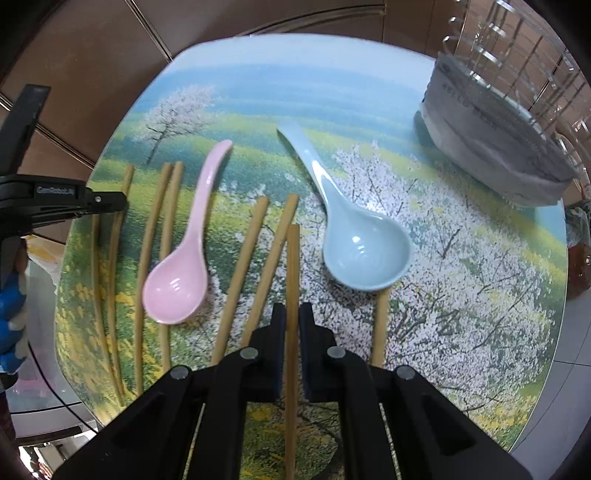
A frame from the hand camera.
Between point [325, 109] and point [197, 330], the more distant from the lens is point [325, 109].
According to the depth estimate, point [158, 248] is 0.16 m from the camera.
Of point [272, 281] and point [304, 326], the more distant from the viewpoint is point [272, 281].
